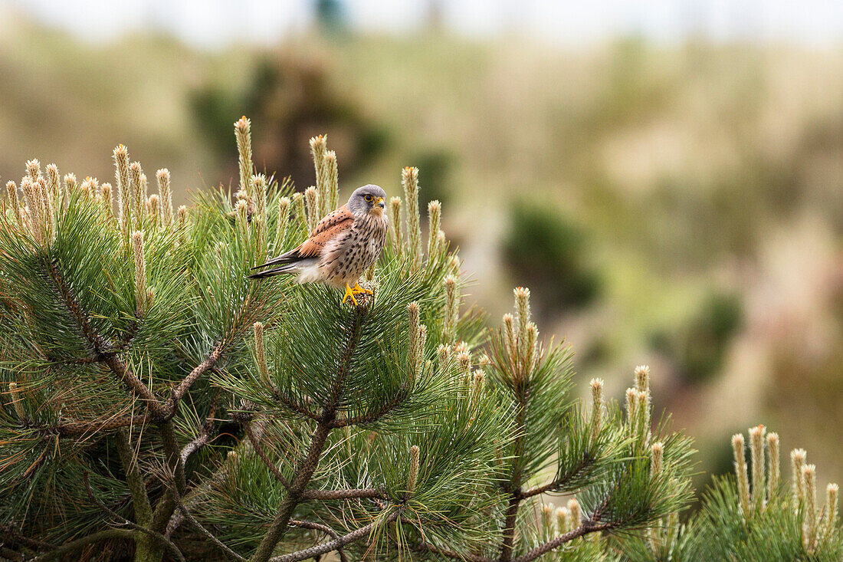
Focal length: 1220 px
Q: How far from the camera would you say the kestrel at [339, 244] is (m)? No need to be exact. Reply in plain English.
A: I'd estimate 2.3 m.
